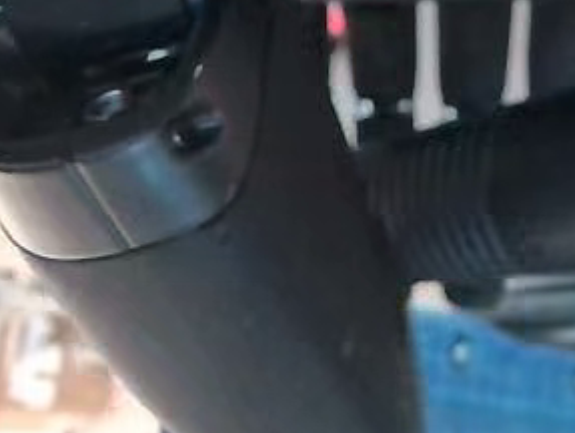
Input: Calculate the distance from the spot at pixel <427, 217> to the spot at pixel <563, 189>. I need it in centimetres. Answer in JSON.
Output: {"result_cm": 2.1}
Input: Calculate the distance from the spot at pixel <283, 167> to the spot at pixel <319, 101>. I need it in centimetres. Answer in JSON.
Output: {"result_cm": 1.1}
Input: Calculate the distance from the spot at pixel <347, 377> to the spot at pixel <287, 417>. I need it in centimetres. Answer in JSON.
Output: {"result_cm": 0.9}
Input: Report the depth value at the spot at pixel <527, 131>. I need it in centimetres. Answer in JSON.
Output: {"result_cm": 8.7}
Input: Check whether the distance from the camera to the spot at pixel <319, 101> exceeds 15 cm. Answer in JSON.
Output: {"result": false}
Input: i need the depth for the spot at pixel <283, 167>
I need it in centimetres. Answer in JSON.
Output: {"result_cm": 6.5}
